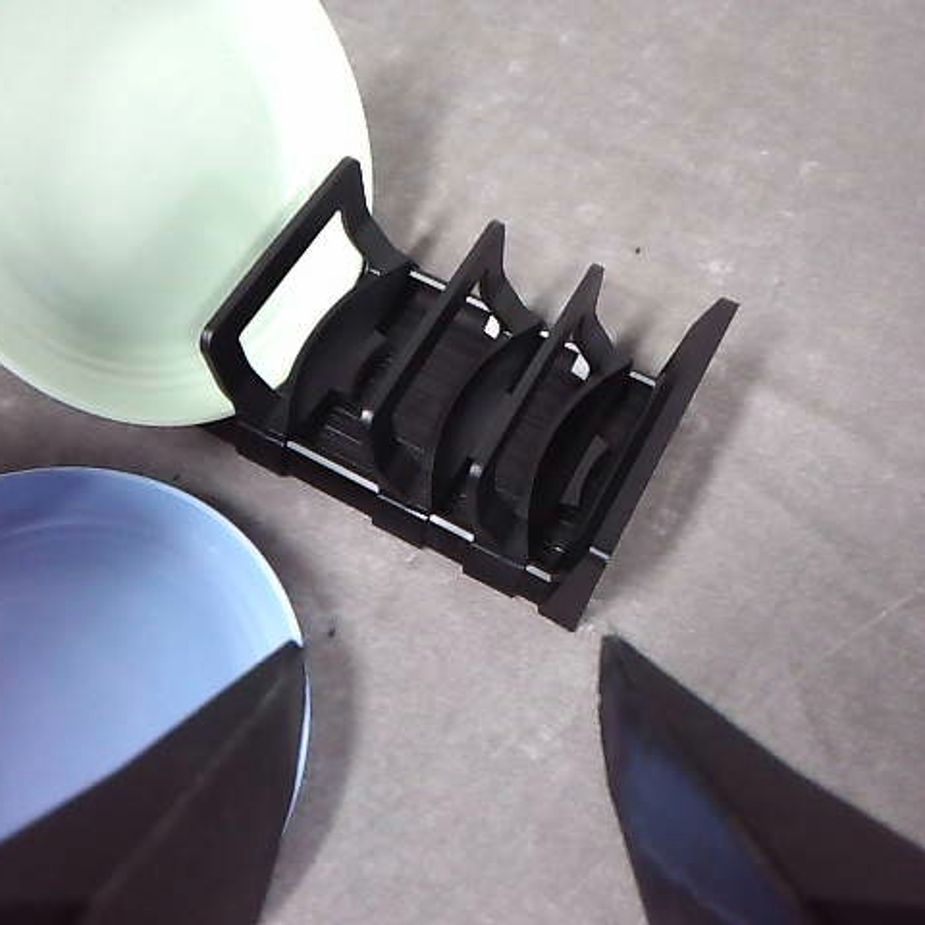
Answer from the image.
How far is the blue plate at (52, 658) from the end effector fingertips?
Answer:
Roughly 10.2 in
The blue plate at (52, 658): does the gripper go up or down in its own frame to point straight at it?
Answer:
Down
